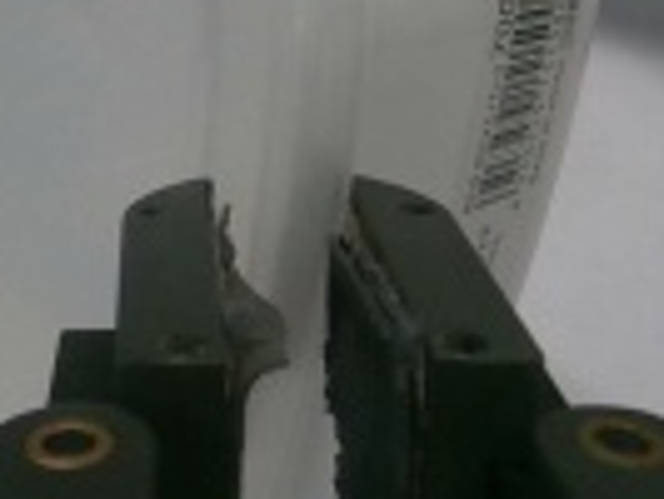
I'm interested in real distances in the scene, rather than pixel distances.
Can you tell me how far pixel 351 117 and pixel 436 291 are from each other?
30 mm

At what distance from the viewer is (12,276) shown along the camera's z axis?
169 millimetres

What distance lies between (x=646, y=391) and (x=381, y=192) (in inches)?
4.60

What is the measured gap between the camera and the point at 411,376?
0.080 m

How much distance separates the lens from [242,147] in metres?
0.112

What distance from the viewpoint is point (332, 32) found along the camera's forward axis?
0.338ft

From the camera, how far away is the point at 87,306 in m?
0.159

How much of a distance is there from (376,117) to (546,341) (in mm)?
111

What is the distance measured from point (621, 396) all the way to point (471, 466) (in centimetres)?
13.8

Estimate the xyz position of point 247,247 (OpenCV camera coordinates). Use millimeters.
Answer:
(-9, 0, 114)

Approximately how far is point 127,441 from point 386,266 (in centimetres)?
3.2

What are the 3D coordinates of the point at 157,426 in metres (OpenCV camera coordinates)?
(-0.012, 0.012, 0.075)

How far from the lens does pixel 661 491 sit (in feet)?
0.225

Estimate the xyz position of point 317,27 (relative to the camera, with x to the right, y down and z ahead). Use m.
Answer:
(-0.002, -0.021, 0.102)

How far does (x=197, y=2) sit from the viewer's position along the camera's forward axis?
0.115 metres

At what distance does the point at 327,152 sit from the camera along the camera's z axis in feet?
0.362

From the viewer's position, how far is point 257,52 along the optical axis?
0.347 ft

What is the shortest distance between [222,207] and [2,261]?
0.221 ft
